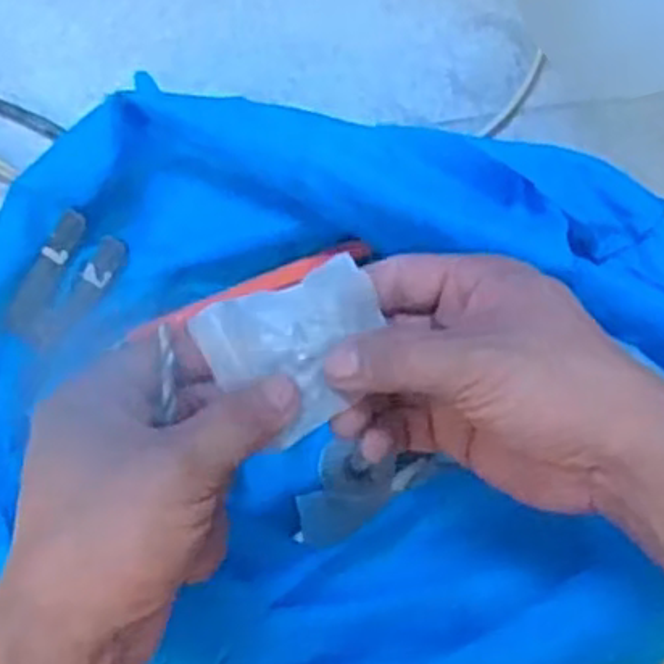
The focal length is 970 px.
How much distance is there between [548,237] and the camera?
1.473ft

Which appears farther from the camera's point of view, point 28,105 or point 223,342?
point 28,105

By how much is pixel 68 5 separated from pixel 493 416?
0.352m

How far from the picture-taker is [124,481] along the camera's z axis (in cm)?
30.2

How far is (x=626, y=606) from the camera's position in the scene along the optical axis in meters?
0.407

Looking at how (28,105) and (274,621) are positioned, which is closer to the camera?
(274,621)

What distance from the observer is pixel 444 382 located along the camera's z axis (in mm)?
334

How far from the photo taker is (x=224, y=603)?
1.306 feet

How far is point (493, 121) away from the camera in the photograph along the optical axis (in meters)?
0.544

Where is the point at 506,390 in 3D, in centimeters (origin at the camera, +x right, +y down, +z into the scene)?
(6.0, 2.0, 32.7)

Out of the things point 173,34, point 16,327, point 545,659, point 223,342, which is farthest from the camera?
point 173,34

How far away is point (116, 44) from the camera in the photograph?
537 mm

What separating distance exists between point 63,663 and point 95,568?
0.029 meters

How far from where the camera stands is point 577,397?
1.063 ft

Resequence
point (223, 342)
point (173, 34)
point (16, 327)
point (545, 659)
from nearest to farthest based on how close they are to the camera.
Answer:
point (223, 342)
point (545, 659)
point (16, 327)
point (173, 34)

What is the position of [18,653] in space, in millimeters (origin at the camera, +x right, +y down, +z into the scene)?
(-93, 96, 281)

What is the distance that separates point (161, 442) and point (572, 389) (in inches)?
5.43

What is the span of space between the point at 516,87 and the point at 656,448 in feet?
0.931

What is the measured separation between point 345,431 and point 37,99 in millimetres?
281

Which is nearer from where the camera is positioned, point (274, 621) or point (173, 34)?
point (274, 621)

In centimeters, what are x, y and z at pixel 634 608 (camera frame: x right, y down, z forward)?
(13.1, 12.0, 40.8)

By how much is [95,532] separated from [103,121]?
239 millimetres

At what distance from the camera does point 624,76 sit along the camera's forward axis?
1.815 ft
